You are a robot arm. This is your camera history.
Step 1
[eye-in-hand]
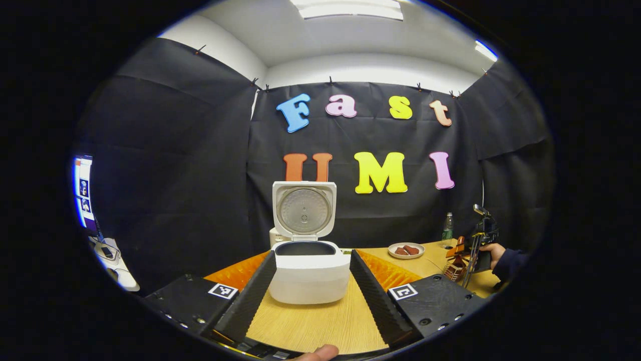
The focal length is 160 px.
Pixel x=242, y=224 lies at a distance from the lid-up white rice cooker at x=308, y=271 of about 76.4 centimetres.
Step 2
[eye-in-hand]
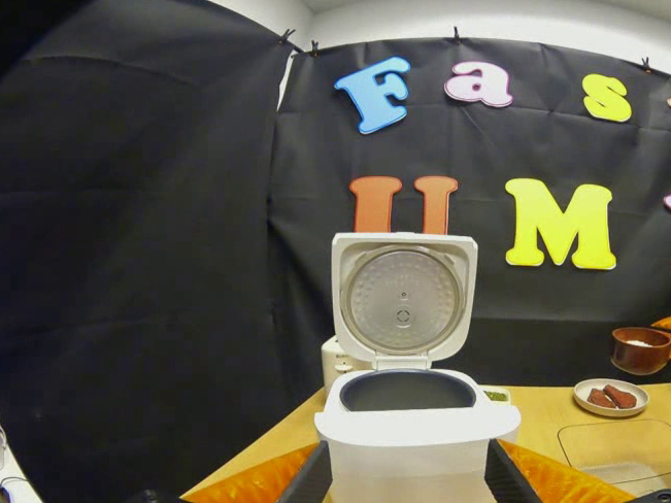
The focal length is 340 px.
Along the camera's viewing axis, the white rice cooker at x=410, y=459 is 23.7 centimetres out.
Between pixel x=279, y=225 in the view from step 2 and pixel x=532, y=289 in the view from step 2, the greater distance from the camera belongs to pixel x=279, y=225 in the view from step 2.
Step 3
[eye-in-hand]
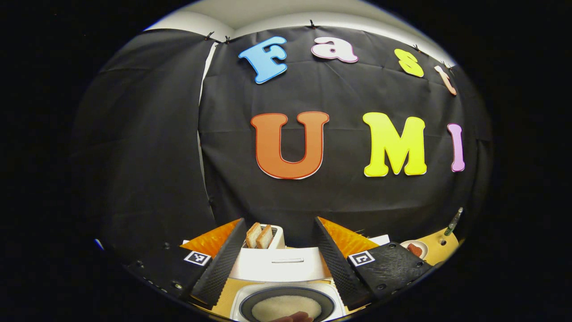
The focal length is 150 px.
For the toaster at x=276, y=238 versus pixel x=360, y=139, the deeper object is pixel x=360, y=139.
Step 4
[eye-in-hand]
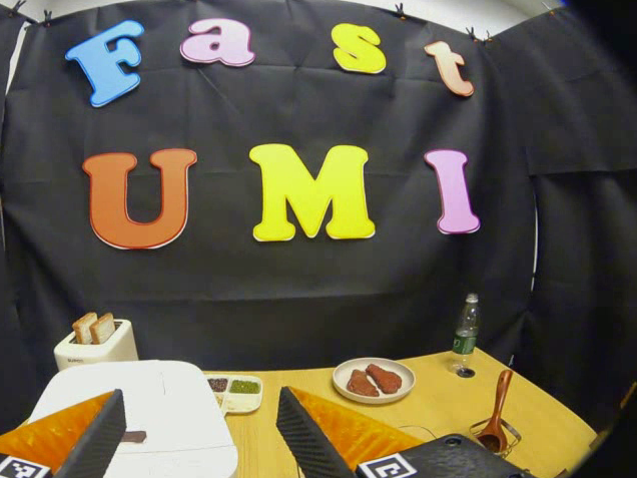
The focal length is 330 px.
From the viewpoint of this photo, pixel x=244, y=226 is 80.5 centimetres away.
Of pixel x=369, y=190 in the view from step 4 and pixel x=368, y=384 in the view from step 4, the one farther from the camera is pixel x=369, y=190 in the view from step 4.
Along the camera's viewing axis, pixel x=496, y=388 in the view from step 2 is 66.7 centimetres out.
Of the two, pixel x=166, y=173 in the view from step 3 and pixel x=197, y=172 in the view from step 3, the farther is pixel x=197, y=172 in the view from step 3.
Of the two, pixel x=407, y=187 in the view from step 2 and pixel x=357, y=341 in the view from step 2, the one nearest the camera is pixel x=357, y=341 in the view from step 2.
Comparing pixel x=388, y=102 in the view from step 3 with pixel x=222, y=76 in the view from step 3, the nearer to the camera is pixel x=388, y=102 in the view from step 3.
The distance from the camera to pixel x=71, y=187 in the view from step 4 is 64.2 centimetres.
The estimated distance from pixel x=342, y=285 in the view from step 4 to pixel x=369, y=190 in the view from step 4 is 30.6 centimetres.
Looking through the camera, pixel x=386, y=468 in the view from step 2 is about 24.0 centimetres away.
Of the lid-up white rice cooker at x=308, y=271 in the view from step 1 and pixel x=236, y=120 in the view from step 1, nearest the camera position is the lid-up white rice cooker at x=308, y=271 in the view from step 1.
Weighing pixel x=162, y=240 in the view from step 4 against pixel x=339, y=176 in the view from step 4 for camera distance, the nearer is pixel x=162, y=240 in the view from step 4.
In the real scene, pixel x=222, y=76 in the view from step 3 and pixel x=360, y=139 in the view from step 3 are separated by 73.4 centimetres, point to point.
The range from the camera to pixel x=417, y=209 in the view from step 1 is 86.4 centimetres.
